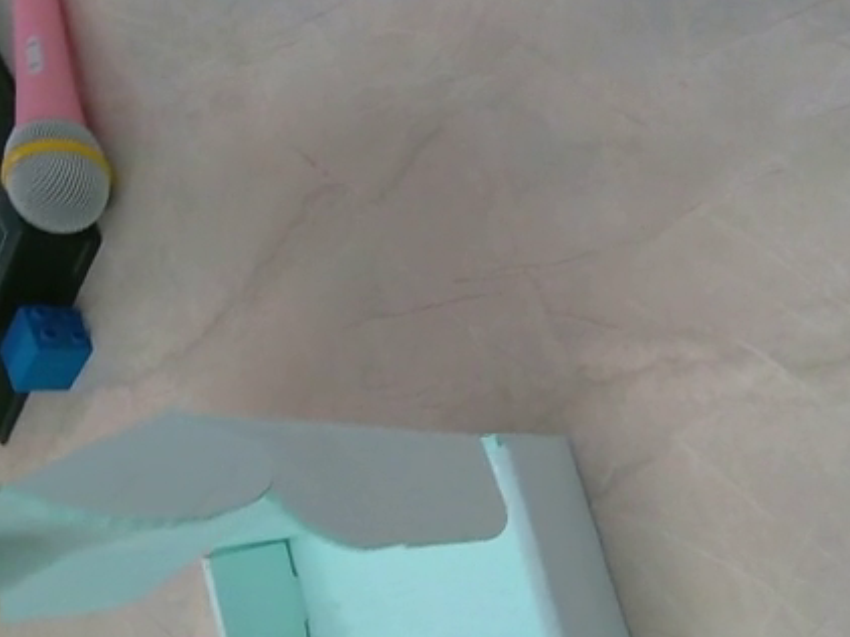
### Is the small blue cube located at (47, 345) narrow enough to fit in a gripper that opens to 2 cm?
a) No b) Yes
a) No

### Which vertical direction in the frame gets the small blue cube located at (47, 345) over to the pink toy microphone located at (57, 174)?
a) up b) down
a) up

